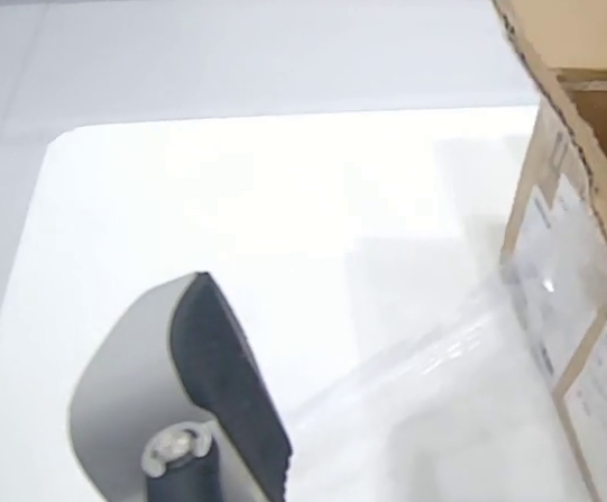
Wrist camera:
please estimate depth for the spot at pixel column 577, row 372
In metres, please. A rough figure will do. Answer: 0.28 m
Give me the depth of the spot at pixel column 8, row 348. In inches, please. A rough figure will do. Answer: 15 in
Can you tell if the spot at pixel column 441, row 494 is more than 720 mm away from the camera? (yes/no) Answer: no
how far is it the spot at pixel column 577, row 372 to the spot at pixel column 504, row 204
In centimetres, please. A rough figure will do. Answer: 20 cm
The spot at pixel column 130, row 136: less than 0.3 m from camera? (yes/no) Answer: no
